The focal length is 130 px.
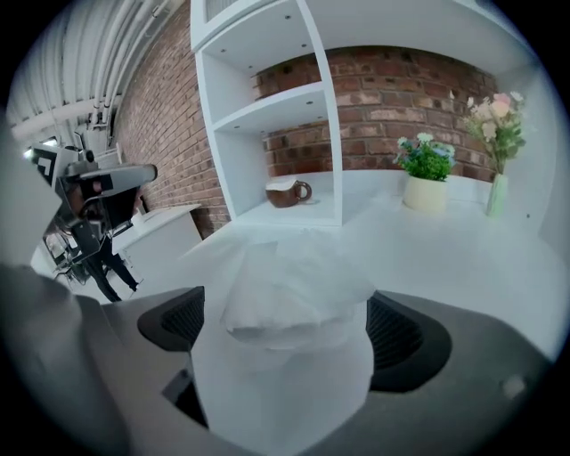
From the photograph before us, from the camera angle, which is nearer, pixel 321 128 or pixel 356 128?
pixel 356 128

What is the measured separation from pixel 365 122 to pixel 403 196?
0.950 feet

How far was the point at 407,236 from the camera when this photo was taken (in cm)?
18.2

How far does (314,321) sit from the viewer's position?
11.1 centimetres

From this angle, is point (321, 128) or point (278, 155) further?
point (278, 155)

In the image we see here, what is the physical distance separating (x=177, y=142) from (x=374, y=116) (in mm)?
1127

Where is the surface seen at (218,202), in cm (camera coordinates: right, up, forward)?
(-41.0, 14.6, 81.0)

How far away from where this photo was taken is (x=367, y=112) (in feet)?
1.11

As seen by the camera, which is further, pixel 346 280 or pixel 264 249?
pixel 264 249

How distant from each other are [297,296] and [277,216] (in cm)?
20.6

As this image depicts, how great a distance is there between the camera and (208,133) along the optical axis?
0.885ft

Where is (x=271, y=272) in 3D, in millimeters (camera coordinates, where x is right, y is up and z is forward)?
(-16, -65, 177)

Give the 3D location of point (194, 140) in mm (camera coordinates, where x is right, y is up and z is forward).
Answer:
(-533, 516, 651)

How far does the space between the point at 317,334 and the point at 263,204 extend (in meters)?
0.37

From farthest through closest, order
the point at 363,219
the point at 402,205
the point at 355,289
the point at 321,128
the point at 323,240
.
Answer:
the point at 321,128 → the point at 402,205 → the point at 363,219 → the point at 323,240 → the point at 355,289

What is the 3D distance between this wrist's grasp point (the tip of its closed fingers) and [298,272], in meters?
0.07

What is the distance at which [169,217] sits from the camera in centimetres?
69.9

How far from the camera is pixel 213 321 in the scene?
12.0 cm

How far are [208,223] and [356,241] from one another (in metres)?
1.02

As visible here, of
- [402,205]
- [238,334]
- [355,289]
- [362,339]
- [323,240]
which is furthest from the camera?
[402,205]

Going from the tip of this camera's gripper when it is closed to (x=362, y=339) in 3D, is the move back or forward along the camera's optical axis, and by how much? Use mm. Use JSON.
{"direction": "back", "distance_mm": 22}

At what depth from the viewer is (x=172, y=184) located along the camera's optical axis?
3.105 feet

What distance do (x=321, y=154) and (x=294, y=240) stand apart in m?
0.40

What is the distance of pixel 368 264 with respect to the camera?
0.514 feet

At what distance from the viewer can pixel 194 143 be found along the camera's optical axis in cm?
66.4

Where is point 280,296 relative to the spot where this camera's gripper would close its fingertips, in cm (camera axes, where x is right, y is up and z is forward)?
(0.4, -2.7, 3.6)

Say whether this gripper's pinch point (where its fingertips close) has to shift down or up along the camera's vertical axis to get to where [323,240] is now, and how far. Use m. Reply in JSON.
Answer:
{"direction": "up", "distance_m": 0.027}
